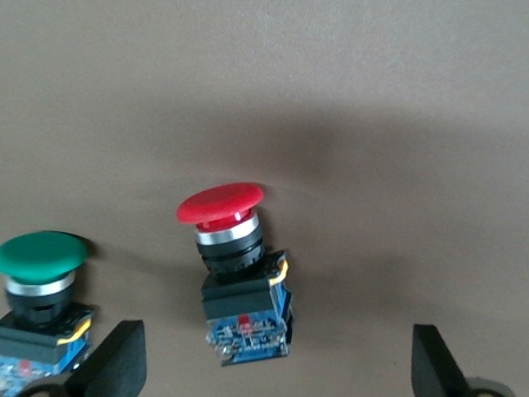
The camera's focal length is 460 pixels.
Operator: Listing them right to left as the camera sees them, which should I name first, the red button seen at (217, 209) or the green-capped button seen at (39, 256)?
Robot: The red button
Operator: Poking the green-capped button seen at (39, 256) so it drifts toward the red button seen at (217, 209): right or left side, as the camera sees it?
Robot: Left
